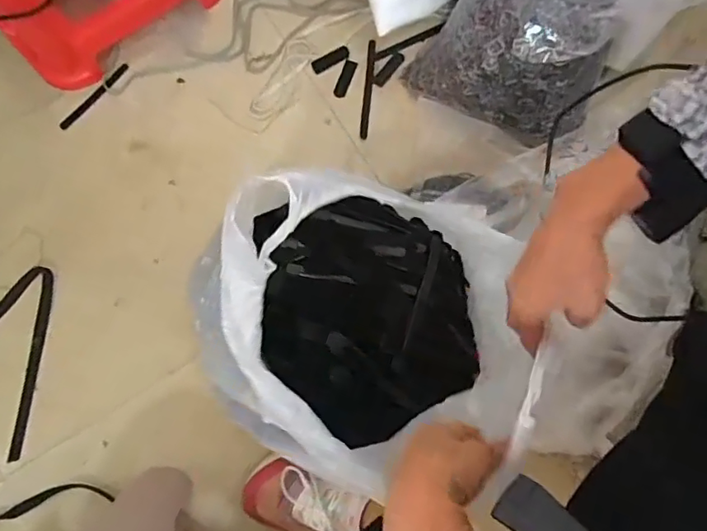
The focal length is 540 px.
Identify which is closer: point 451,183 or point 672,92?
point 672,92

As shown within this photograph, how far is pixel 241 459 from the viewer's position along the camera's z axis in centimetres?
67.7

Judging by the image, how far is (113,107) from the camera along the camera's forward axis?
755mm

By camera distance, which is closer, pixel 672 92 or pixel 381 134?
pixel 672 92

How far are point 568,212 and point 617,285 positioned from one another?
0.249 meters

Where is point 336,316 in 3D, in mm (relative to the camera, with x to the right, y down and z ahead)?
(-16, 48, 514)

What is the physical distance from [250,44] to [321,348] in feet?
1.588

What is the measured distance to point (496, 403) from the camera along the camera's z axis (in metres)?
0.508

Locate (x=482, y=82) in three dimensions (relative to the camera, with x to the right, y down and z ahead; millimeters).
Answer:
(154, -218, 646)

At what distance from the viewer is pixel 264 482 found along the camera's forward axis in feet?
2.151

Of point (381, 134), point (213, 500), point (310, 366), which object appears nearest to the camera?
point (310, 366)

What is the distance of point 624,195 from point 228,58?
0.602 metres

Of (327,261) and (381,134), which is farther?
(381,134)

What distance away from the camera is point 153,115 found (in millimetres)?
746

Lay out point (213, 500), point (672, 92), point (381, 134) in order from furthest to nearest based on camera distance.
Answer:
point (381, 134) > point (213, 500) > point (672, 92)

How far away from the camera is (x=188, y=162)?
73.6 centimetres

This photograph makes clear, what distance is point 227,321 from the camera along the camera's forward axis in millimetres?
433

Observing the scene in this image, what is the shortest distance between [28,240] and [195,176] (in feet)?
0.769

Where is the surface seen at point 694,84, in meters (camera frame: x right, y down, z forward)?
(0.195, -0.103, 0.310)

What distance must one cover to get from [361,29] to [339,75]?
7.4 centimetres

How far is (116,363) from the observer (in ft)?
2.300

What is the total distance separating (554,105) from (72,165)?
63.0 centimetres

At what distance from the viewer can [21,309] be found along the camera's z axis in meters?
0.708
